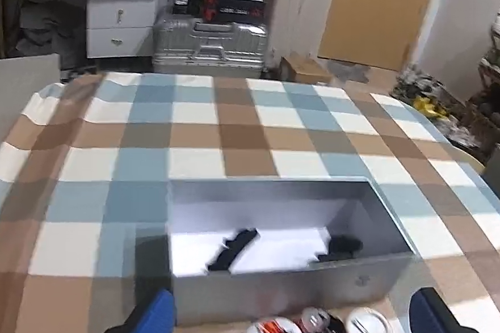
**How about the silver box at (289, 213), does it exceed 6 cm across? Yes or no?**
yes

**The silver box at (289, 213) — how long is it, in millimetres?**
roughly 199 mm

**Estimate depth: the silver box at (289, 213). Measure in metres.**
roughly 0.321 m

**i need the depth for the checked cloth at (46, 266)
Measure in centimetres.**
roughly 23.9 cm

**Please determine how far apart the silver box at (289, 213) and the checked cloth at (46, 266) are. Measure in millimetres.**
roughly 225 mm

